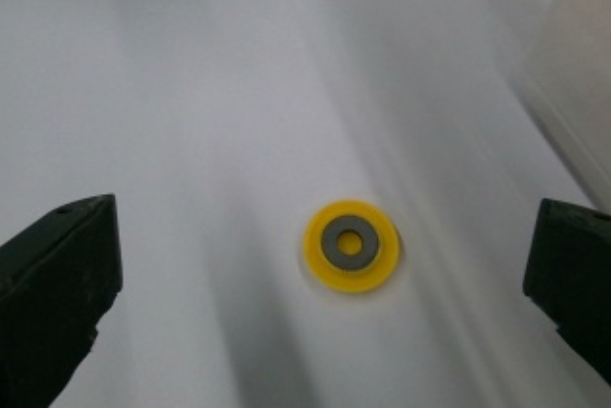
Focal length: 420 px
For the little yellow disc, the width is 0.029 metres.
